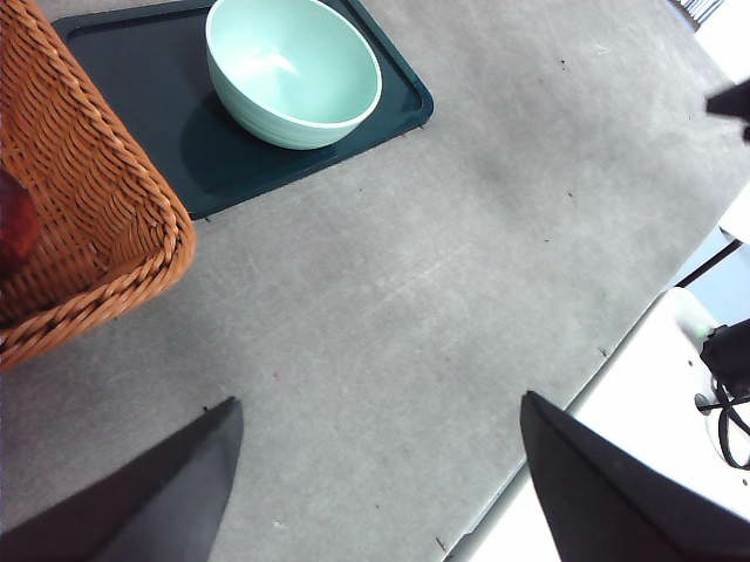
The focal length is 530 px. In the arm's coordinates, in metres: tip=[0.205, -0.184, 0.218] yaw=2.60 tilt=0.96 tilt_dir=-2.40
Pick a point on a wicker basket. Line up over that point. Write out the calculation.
Wicker basket: pixel (118, 237)
Where the gripper would land: (244, 522)
Error right in the image ≈ -0.091 m
Error up in the image ≈ 0.131 m
Image right, in the arm's axes = (cos(yaw), sin(yaw)) = (cos(2.60), sin(2.60)) = (-0.857, 0.516)
Image up, in the arm's axes = (-sin(yaw), cos(yaw)) = (-0.516, -0.857)
Move = error right × image right + error up × image up = -0.091 × (-0.857, 0.516) + 0.131 × (-0.516, -0.857) = (0.010, -0.159) m
Goal = tip + move = (0.205, -0.184) + (0.010, -0.159) = (0.215, -0.343) m
Length of the move = √(0.010² + (-0.159)²) = 0.159 m
Already lined up (within 0.02 m)? 0.159 ≥ 0.02, so no
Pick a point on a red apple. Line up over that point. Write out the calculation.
Red apple: pixel (19, 219)
Where the gripper would land: (244, 522)
Error right in the image ≈ -0.126 m
Error up in the image ≈ 0.107 m
Image right, in the arm's axes = (cos(yaw), sin(yaw)) = (cos(2.60), sin(2.60)) = (-0.857, 0.516)
Image up, in the arm's axes = (-sin(yaw), cos(yaw)) = (-0.516, -0.857)
Move = error right × image right + error up × image up = -0.126 × (-0.857, 0.516) + 0.107 × (-0.516, -0.857) = (0.053, -0.157) m
Goal = tip + move = (0.205, -0.184) + (0.053, -0.157) = (0.258, -0.341) m
Length of the move = √(0.053² + (-0.157)²) = 0.166 m
Already lined up (within 0.02 m)? 0.166 ≥ 0.02, so no
